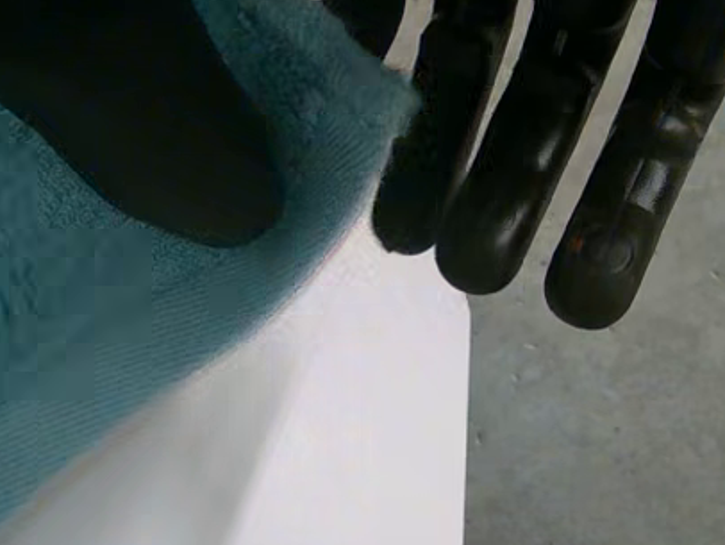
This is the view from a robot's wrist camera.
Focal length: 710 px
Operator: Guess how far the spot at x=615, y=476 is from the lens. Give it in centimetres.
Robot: 69.9 cm.
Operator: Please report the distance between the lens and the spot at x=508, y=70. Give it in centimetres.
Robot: 54.8 cm.
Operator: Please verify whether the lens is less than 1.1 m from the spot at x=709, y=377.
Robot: Yes.
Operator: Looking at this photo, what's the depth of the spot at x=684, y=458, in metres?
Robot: 0.677 m.
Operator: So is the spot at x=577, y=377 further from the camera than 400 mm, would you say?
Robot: Yes.
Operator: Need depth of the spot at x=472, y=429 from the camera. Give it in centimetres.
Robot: 70.1 cm.
